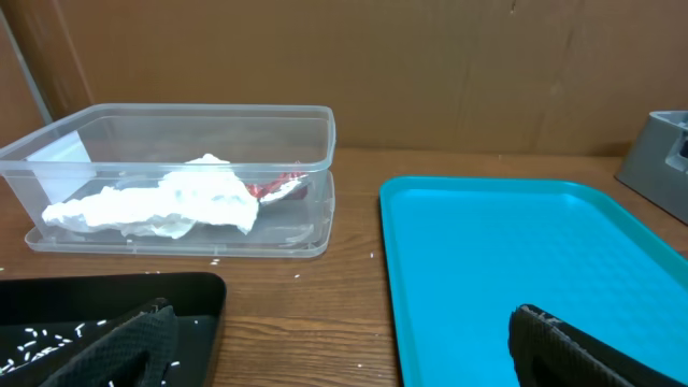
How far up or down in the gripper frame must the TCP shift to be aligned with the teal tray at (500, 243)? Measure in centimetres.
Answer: 14.8 centimetres down.
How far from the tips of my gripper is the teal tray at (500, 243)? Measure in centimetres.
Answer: 34.2 centimetres.
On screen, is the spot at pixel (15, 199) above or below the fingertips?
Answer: Above.
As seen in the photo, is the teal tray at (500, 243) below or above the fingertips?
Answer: Above.
